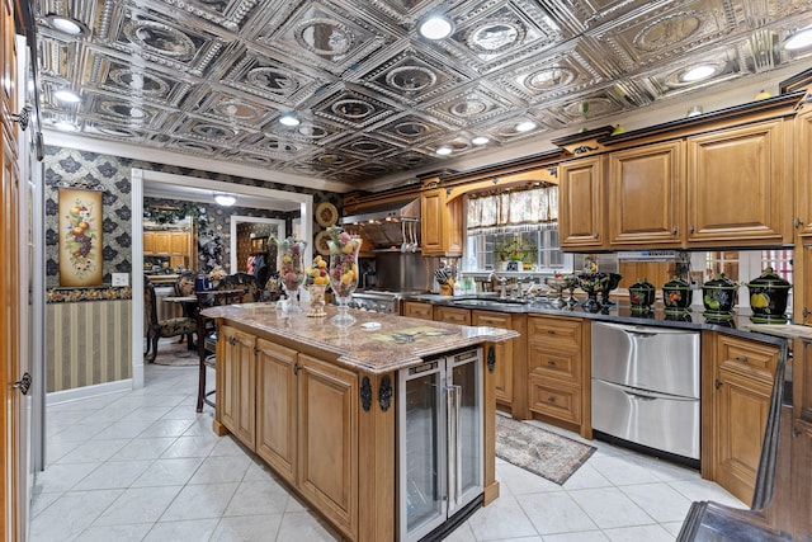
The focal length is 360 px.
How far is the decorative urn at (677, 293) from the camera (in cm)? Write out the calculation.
Opposite edges: (677, 276), (677, 314)
Physical size ~ 28.6 cm
Apparent size = 314 - 276 = 38 px
Distance from the camera = focal length * physical size / apparent size = 360 * 28.6 / 38 = 270.9 cm
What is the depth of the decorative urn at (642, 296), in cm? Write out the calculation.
Opposite edges: (642, 280), (642, 312)
Physical size ~ 26.1 cm
Apparent size = 312 - 280 = 32 px
Distance from the camera = focal length * physical size / apparent size = 360 * 26.1 / 32 = 293.6 cm
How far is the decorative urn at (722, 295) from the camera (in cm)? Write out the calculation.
Opposite edges: (721, 273), (721, 317)
Physical size ~ 31.3 cm
Apparent size = 317 - 273 = 44 px
Distance from the camera = focal length * physical size / apparent size = 360 * 31.3 / 44 = 256.1 cm
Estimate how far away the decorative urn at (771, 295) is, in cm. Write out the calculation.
Opposite edges: (769, 267), (769, 323)
Physical size ~ 36.6 cm
Apparent size = 323 - 267 = 56 px
Distance from the camera = focal length * physical size / apparent size = 360 * 36.6 / 56 = 235.3 cm
